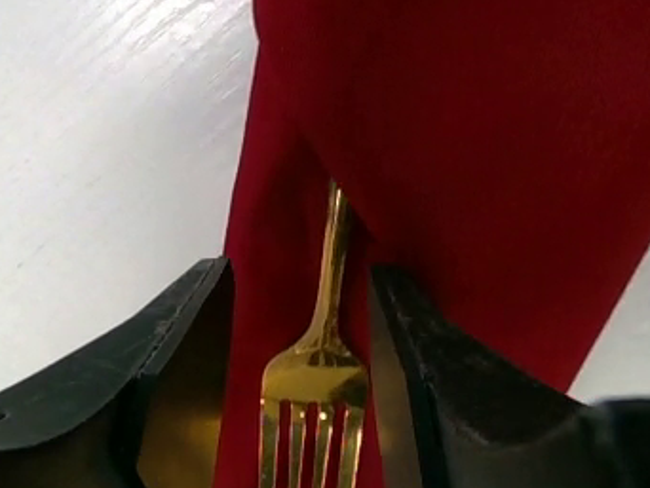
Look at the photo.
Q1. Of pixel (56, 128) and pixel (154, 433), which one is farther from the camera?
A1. Pixel (56, 128), it's more distant.

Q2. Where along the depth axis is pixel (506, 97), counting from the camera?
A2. Approximately 5.3 in.

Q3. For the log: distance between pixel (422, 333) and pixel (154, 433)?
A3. Somewhere around 1.5 in.

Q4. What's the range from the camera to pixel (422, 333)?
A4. I'd say 4.0 in.

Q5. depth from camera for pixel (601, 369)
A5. It's roughly 7.0 in from the lens.

